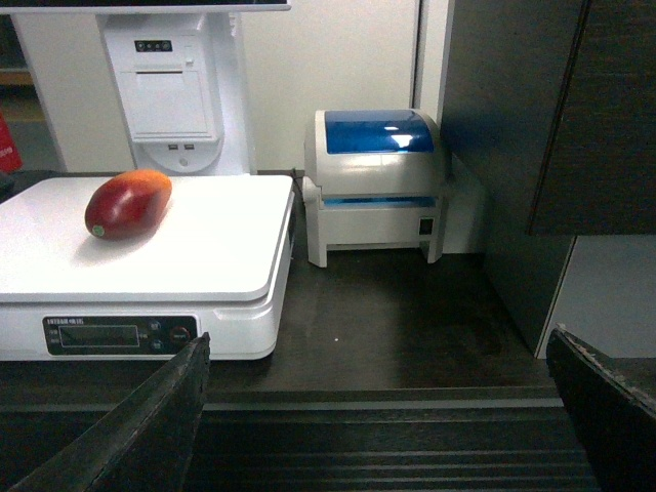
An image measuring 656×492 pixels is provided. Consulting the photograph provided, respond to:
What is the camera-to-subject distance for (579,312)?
361mm

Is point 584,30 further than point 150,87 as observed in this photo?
No

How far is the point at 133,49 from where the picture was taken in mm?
531

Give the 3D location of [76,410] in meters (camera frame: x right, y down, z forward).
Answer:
(-0.232, 0.140, 0.369)

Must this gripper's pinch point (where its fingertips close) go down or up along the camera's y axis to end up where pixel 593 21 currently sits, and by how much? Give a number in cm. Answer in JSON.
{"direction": "up", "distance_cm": 14.1}

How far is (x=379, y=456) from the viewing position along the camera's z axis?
0.408 metres

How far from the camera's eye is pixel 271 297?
0.368 meters

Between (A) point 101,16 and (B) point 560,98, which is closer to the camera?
(B) point 560,98

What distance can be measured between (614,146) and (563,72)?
0.054m

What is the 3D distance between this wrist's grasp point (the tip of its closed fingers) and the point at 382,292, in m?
0.394

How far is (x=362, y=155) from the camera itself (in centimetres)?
47.6

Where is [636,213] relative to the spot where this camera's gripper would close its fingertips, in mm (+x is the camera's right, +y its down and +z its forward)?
(179, -49, 156)

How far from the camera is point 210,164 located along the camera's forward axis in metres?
0.647

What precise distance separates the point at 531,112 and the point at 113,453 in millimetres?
280

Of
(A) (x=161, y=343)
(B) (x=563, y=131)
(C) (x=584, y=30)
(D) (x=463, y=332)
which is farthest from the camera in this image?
(D) (x=463, y=332)

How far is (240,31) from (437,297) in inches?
18.38

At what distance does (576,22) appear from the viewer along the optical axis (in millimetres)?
212

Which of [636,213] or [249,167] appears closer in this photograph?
[636,213]

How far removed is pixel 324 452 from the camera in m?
0.403

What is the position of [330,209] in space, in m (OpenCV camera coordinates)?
(-0.006, -0.054, 0.495)

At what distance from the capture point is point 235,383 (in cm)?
37.1

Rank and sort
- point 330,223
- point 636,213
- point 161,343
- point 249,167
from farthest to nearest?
point 249,167 > point 330,223 > point 161,343 > point 636,213

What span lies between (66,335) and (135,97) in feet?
1.166

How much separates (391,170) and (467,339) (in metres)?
0.205

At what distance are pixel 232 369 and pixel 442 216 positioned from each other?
30.2 centimetres

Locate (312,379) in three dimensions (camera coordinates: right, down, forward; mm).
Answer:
(-21, 114, 376)

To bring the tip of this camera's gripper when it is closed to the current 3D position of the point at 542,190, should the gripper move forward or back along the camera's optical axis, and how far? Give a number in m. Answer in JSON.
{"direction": "forward", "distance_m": 0.150}
